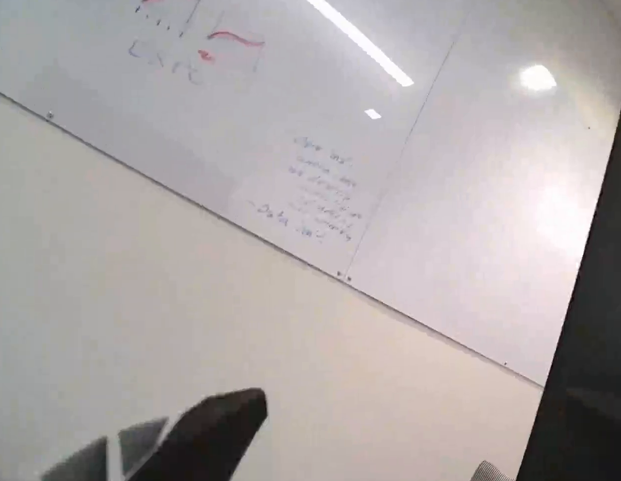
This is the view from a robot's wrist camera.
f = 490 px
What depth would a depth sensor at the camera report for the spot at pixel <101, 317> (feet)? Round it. 4 ft
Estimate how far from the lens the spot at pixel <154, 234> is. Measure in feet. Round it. 4 ft
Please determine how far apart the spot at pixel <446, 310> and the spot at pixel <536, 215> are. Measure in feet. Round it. 2 ft
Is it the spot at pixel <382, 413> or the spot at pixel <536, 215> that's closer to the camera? the spot at pixel <382, 413>
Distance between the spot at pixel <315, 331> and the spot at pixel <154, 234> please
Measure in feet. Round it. 2 ft
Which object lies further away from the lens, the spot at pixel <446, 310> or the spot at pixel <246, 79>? the spot at pixel <446, 310>
